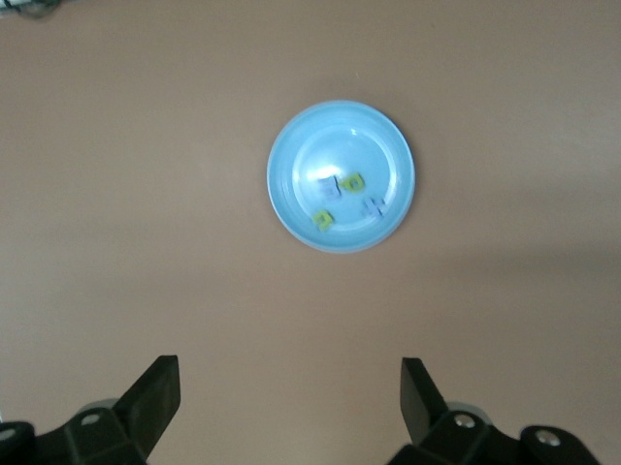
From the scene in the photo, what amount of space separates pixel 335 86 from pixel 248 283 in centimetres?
31.5

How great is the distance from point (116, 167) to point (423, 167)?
47.6cm

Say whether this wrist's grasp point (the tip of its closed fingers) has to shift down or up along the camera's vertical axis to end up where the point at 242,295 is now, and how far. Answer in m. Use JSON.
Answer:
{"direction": "down", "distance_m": 0.031}

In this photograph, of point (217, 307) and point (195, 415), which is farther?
point (195, 415)

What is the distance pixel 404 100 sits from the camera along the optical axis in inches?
19.59

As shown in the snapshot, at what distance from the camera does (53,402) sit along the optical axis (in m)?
0.704

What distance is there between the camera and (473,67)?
1.557 feet

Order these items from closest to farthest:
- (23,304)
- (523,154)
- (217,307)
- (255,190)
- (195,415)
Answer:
(523,154), (255,190), (217,307), (195,415), (23,304)

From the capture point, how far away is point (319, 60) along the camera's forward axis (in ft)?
1.684

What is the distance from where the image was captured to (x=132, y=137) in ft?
1.935

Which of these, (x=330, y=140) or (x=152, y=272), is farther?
(x=152, y=272)

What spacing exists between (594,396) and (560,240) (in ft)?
0.721

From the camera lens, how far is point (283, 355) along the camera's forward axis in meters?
0.590

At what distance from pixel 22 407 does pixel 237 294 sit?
520 millimetres

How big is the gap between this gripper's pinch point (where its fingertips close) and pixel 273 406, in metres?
0.496

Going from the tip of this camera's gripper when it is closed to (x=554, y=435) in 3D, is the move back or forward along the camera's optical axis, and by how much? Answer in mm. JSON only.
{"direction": "back", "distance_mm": 70}

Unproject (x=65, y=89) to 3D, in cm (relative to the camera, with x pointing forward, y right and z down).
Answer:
(60.3, -40.1, -23.8)

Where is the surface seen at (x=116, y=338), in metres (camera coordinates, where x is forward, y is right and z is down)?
(0.653, -0.344, 0.178)

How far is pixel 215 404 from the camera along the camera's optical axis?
0.631 metres

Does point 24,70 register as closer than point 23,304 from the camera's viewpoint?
Yes

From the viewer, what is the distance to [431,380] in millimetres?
130

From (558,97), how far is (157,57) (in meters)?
0.555

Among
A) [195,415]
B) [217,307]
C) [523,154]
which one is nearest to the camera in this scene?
[523,154]

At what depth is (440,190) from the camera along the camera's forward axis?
0.505 m

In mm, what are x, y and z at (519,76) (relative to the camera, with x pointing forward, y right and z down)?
(465, 257, -201)

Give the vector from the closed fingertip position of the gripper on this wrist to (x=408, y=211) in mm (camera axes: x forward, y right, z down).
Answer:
(353, 141, -97)

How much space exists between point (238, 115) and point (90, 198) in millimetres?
294
